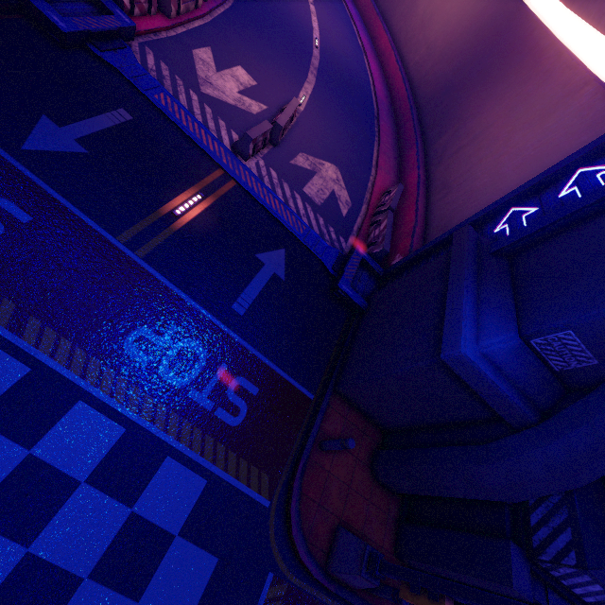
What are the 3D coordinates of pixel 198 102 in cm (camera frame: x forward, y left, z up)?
(1007, 345, 666)

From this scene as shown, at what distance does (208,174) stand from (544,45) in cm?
1530

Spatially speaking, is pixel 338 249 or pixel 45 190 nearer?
pixel 45 190

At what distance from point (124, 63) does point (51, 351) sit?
8.54 meters

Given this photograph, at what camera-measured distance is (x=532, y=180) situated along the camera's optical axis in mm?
7887

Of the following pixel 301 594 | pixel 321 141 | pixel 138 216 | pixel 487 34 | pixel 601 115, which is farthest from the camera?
pixel 487 34

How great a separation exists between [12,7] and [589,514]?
1690 cm

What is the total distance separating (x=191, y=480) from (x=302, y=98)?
1567cm

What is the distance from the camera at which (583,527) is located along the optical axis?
558 cm

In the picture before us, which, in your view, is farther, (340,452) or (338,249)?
(338,249)

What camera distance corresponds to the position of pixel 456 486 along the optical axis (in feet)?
20.7

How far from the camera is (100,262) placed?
6.33 meters

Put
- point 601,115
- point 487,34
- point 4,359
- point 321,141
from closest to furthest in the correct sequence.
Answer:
point 4,359, point 601,115, point 321,141, point 487,34

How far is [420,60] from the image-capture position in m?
21.1

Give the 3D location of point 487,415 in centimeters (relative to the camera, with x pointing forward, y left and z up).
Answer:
(645, -394, -241)

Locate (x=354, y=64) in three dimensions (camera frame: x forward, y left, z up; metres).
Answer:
(20.72, -3.59, 16.28)

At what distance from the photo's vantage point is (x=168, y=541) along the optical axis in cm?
517

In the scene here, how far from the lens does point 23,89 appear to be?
6844mm

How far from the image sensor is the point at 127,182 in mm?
7398

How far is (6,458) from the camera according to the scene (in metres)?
4.49

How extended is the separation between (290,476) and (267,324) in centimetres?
364

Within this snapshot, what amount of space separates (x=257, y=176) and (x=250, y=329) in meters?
5.59

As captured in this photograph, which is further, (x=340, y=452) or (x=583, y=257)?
(x=340, y=452)
